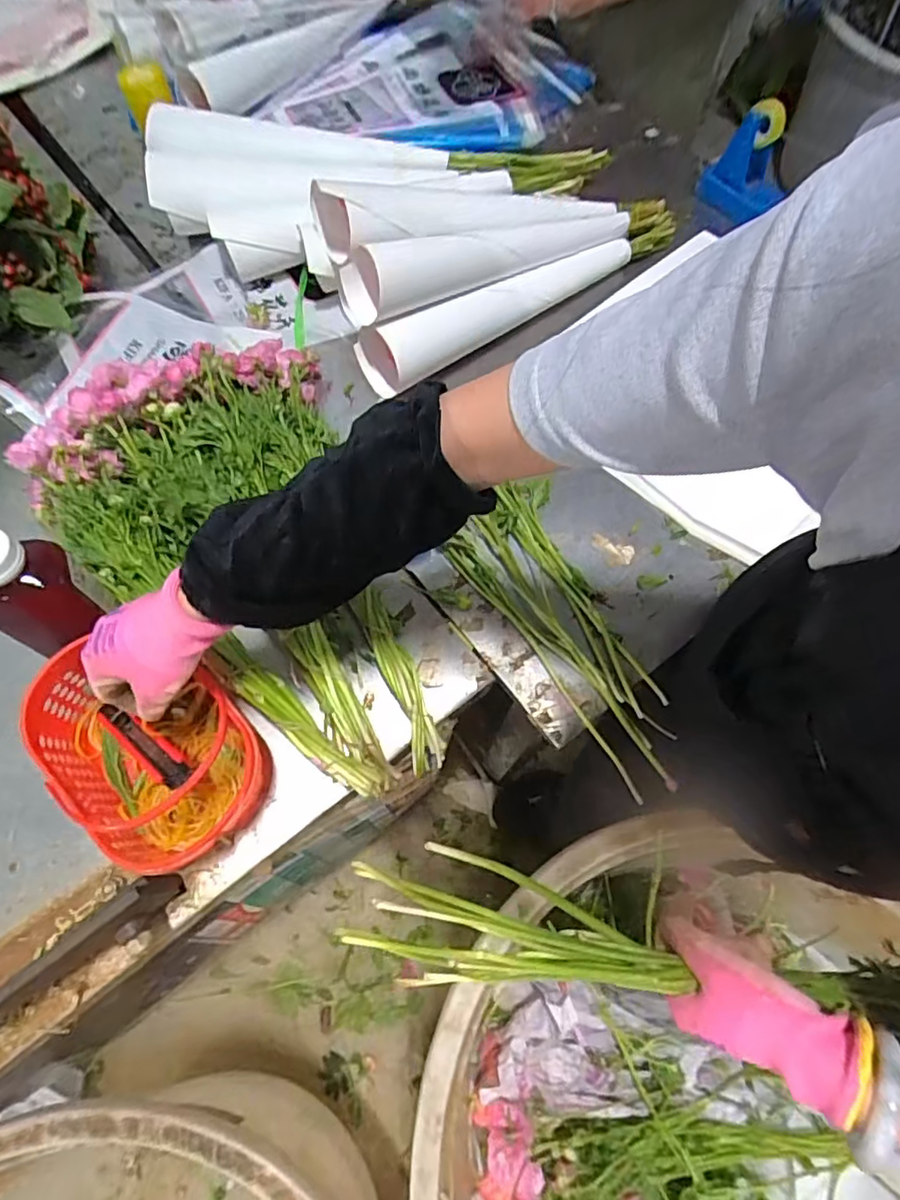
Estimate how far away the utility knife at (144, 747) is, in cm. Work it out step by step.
Opposite edges: (104, 705), (184, 784)
True size across the view ~ 9.3 cm
Size in the image = sqrt((184 - 104)**2 + (784 - 705)**2) = 112 px
Focal length ~ 600 px
Distance from the camera = focal length * true size / size in the image = 600 * 9.3 / 112 = 49.8 cm
